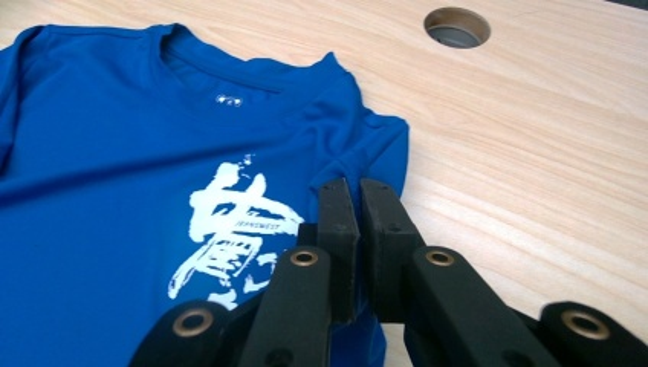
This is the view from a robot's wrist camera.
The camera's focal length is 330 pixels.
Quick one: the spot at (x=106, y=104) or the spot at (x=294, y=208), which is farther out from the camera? The spot at (x=106, y=104)
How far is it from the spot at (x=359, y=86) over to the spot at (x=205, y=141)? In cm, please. About 10.7 cm
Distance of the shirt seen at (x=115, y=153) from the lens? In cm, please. About 19.7 cm
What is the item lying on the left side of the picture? It is a blue shirt with a white printed design.
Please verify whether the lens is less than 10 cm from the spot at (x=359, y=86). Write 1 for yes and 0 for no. 0
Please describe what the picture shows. The picture shows a black robotic gripper positioned at a blue shirt with a white brushstroke-style print, which lies on a light wood-grain surface with a round hole in it.
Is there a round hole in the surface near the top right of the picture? Yes, there is a round hole in the surface near the top right.
